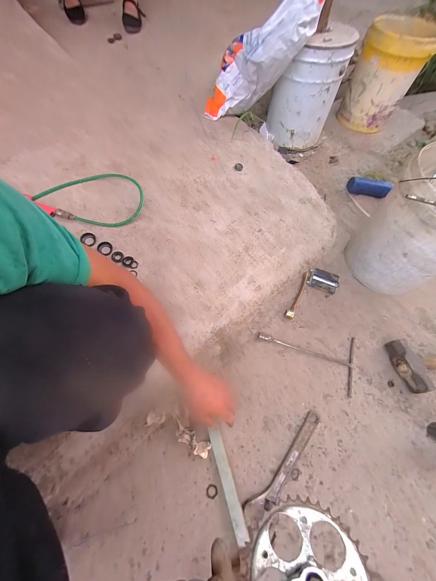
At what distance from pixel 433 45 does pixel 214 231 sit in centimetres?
122.4

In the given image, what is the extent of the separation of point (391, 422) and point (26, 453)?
892 millimetres

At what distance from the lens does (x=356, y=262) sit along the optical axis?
2.618 feet

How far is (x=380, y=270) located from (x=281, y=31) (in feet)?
2.714

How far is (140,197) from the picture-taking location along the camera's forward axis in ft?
2.410

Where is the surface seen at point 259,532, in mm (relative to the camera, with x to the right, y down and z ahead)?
(50, 292, 278)

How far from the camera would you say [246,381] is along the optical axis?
0.643m

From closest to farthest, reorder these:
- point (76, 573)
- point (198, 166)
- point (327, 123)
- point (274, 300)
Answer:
point (76, 573) < point (274, 300) < point (198, 166) < point (327, 123)

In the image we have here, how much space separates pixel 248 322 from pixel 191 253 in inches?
11.10

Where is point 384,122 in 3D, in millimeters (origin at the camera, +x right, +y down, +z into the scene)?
(884, -894, 1228)

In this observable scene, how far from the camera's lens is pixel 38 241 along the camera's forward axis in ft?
0.782

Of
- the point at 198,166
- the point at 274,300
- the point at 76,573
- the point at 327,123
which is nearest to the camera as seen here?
the point at 76,573

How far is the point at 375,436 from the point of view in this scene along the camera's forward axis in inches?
23.53

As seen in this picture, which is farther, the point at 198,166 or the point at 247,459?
the point at 198,166

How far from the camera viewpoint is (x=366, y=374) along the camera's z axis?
67.3 centimetres

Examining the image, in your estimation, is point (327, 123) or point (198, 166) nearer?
point (198, 166)

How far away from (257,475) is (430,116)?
2201 mm

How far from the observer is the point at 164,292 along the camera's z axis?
0.671 metres

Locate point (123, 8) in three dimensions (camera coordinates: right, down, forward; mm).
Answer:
(-536, -1602, 1313)

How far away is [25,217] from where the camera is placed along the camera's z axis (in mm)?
222

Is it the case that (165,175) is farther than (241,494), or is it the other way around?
(165,175)

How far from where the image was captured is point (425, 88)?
5.682 ft

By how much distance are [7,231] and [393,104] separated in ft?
5.573
